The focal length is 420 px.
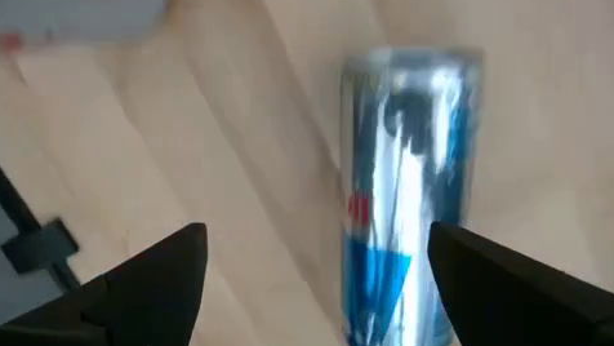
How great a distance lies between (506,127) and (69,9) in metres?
0.182

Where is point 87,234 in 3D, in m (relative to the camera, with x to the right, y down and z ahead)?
(-0.137, 0.038, 0.255)

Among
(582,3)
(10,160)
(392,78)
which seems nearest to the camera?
(392,78)

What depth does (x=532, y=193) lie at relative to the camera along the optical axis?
7.72 inches

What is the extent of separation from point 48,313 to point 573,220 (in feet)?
0.690

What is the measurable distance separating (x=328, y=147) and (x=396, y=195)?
6.1cm

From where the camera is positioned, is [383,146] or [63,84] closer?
[383,146]

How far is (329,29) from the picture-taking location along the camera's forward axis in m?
0.186

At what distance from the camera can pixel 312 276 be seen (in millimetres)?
234

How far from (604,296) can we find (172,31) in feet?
0.634

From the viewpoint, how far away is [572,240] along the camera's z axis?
201mm

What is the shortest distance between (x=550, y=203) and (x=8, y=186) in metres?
0.304

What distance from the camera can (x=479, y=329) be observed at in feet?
0.288

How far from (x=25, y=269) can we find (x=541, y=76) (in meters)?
0.312

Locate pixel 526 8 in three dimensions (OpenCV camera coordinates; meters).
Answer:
(0.088, -0.066, 0.170)

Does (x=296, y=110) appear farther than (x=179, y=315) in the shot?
Yes

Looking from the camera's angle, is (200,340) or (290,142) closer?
(290,142)

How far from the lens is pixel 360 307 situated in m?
0.176

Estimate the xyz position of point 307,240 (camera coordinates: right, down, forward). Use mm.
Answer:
(0, 36, 227)

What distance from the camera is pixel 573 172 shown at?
0.622 feet

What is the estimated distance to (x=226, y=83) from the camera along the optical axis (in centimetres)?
20.4

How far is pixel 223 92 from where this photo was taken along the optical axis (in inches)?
8.09

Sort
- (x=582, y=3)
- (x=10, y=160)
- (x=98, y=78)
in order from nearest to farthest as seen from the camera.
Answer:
(x=582, y=3)
(x=98, y=78)
(x=10, y=160)
